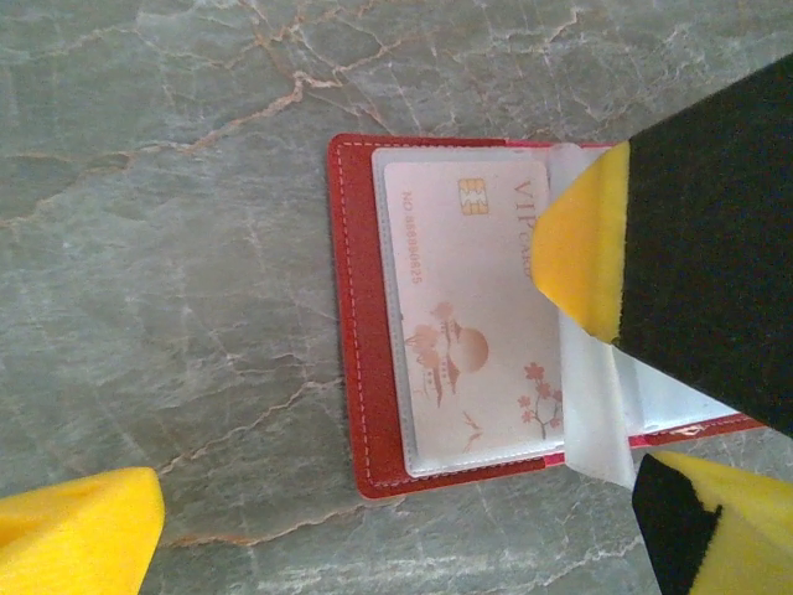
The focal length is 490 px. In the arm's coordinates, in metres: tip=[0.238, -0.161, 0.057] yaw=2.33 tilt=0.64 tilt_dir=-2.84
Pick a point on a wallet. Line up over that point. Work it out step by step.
Wallet: pixel (475, 383)
Spot straight below the gripper: (348, 442)
Error right in the picture ≈ 0.036 m
Error up in the picture ≈ 0.015 m
Picture right, in the arm's axes = (cos(yaw), sin(yaw)) = (cos(2.33), sin(2.33)) = (-0.688, 0.725)
Picture up, in the arm's axes = (-sin(yaw), cos(yaw)) = (-0.725, -0.688)
Move = error right × picture right + error up × picture up = 0.036 × (-0.688, 0.725) + 0.015 × (-0.725, -0.688) = (-0.036, 0.016) m
Target = tip + move = (0.238, -0.161) + (-0.036, 0.016) = (0.202, -0.145) m
Distance to move = √((-0.036)² + 0.016²) = 0.039 m
Lined up to begin with (within 0.02 m)? 0.039 ≥ 0.02, so no
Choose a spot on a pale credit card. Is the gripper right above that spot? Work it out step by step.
Pale credit card: pixel (475, 331)
Spot straight below the gripper: (348, 442)
Error right in the picture ≈ 0.037 m
Error up in the picture ≈ 0.031 m
Picture right, in the arm's axes = (cos(yaw), sin(yaw)) = (cos(2.33), sin(2.33)) = (-0.688, 0.725)
Picture up, in the arm's axes = (-sin(yaw), cos(yaw)) = (-0.725, -0.688)
Move = error right × picture right + error up × picture up = 0.037 × (-0.688, 0.725) + 0.031 × (-0.725, -0.688) = (-0.048, 0.005) m
Target = tip + move = (0.238, -0.161) + (-0.048, 0.005) = (0.190, -0.156) m
Distance to move = √((-0.048)² + 0.005²) = 0.048 m
Lined up (within 0.02 m)? 0.048 ≥ 0.02, so no
